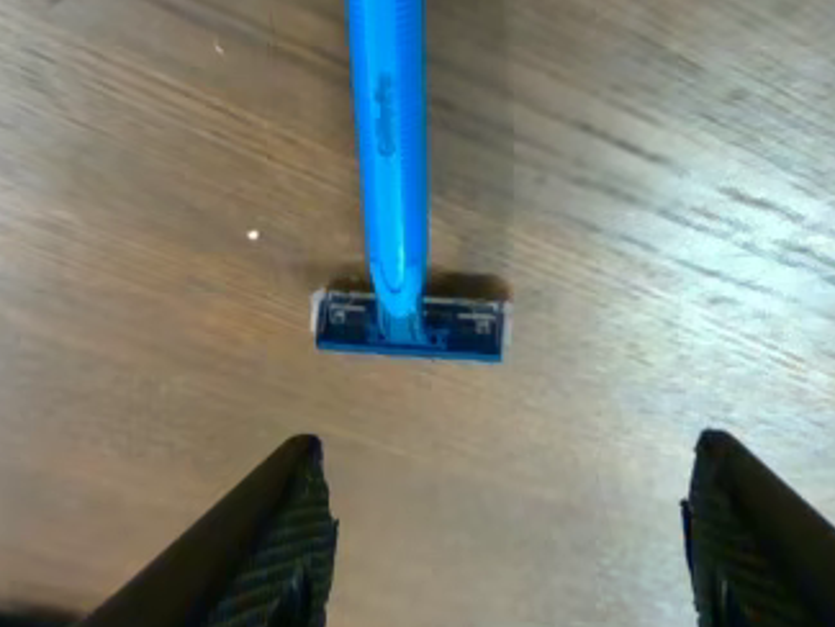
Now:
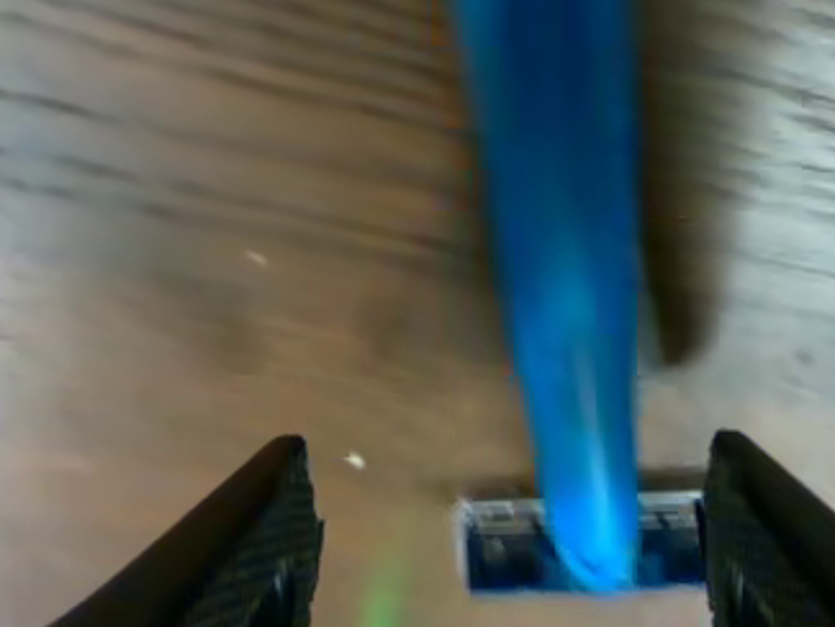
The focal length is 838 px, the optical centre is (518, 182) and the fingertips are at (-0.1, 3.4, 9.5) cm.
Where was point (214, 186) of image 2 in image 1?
out of view
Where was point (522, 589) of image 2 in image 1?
[353, 345]
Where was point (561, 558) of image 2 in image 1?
[378, 321]
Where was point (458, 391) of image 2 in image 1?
[327, 177]
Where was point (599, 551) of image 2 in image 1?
[402, 302]
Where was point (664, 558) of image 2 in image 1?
[449, 333]
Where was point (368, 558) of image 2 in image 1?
[250, 317]
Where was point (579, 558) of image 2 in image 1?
[386, 313]
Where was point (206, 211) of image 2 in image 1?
[198, 12]
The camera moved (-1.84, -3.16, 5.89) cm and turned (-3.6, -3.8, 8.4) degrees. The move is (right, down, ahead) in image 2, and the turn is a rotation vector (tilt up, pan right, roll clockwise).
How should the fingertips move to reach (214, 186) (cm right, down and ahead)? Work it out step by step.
In image 1: out of view, so can't triangulate
Depth by eye ~ 7.6 cm
Right of the camera = (x - centre x) * depth / focal length = (214 - 518) * 7.6 / 838 = -2.8 cm
Down from the camera = (y - centre y) * depth / focal length = (186 - 182) * 7.6 / 838 = 0.0 cm
From the fingertips = (right, down, depth) - fingertips = (-2.8, 0.0, 7.6) - (-0.1, 3.4, 9.5) = (-2.7, -3.4, -1.9) cm
Between the fingers? no
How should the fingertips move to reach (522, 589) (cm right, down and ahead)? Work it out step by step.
In image 1: (353, 345)
Lens distortion: small
Corrected for the turn = (353, 345) rotated by (3.6, 3.8, -8.4) degrees = (432, 308)
Shift in y = 308 - 589 = -281 px
Pixels from centre = 308 - 182 = 126 px
Depth = (focal length * move down - pixels from centre * move ahead) / shift = (838 * (-3.16) - 126 * 5.89) / (-281) = (-2648.08 - 742.14) / (-281) = -3390.22 / (-281) = 12.1 cm
Right of the camera = (x - centre x) * depth / focal length = (522 - 518) * 12.1 / 838 = 0.1 cm
Down from the camera = (y - centre y) * depth / focal length = (589 - 182) * 12.1 / 838 = 5.9 cm
From the fingertips = (right, down, depth) - fingertips = (0.1, 5.9, 12.1) - (-0.1, 3.4, 9.5) = (0.2, 2.5, 2.6) cm
Between the fingers? no
